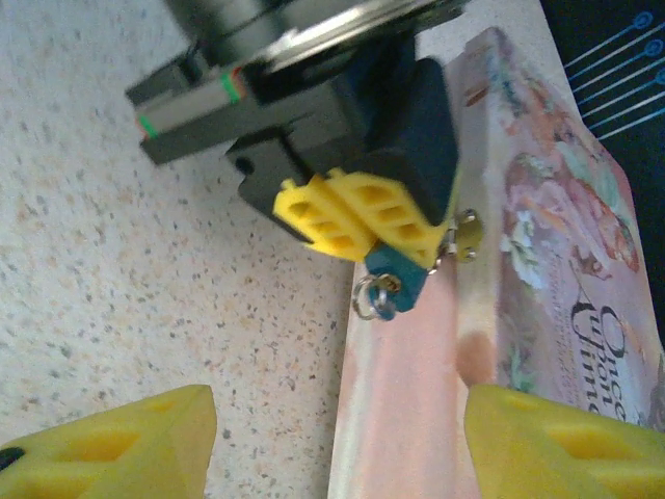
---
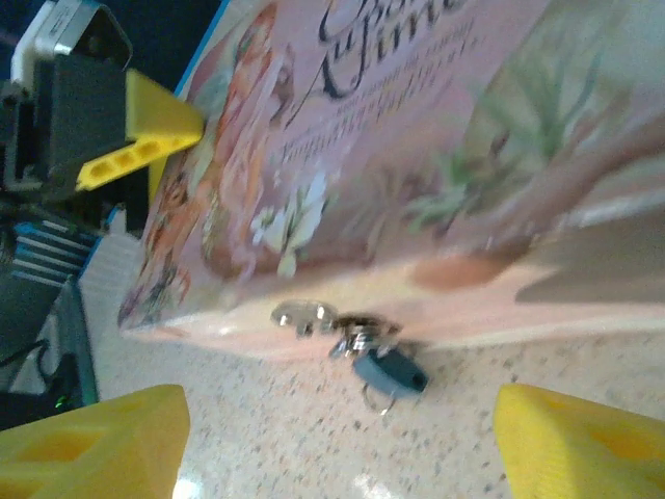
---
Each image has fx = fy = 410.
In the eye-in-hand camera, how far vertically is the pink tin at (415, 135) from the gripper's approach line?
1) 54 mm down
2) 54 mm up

2

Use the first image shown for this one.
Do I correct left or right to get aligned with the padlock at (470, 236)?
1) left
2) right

2

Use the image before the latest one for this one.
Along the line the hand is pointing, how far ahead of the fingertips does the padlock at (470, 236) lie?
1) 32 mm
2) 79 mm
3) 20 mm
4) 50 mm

2

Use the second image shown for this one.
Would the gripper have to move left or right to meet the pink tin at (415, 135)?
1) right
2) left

1

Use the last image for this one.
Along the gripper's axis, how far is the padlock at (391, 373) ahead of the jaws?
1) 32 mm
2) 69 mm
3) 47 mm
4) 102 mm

3

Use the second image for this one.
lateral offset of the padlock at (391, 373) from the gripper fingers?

19 mm right

